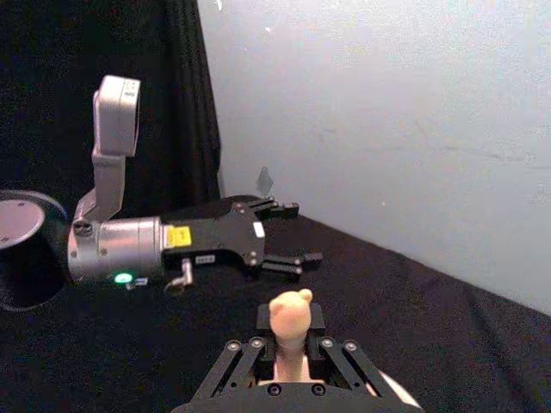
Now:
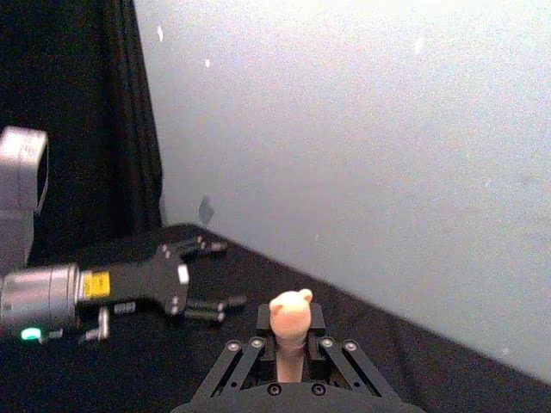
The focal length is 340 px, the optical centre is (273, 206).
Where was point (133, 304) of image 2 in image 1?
[212, 256]
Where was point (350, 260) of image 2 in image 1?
[420, 227]
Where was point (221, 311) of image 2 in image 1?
[299, 265]
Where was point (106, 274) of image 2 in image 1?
[186, 227]
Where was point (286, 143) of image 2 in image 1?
[351, 106]
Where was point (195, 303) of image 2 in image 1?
[272, 256]
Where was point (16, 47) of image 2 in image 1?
[88, 26]
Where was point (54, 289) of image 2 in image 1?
[143, 238]
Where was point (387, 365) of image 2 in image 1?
[465, 332]
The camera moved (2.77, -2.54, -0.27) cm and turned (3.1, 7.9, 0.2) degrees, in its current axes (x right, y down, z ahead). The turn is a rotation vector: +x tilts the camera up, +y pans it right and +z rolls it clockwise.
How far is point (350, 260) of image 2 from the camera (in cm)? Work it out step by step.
In image 1: (420, 227)
Lens distortion: small
With the camera's turn undone = (420, 227) rotated by (-3.1, -7.9, -0.2) degrees = (368, 244)
Disparity in x = 368 - 350 = 18 px
Pixels from centre = 368 - 273 = 95 px
Depth = (focal length * move right - pixels from centre * move ahead) / disparity = (340 * 2.77 - 95 * (-0.27)) / 18 = (941.8 - (-25.65)) / 18 = 967.45 / 18 = 53.7 cm
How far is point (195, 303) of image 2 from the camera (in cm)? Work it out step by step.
In image 1: (272, 256)
Lens distortion: small
With the camera's turn undone = (272, 256) rotated by (-3.1, -7.9, -0.2) degrees = (225, 276)
Disparity in x = 225 - 195 = 30 px
Pixels from centre = 225 - 273 = -48 px
Depth = (focal length * move right - pixels from centre * move ahead) / disparity = (340 * 2.77 - (-48) * (-0.27)) / 30 = (941.8 - 12.96) / 30 = 928.84 / 30 = 31.0 cm
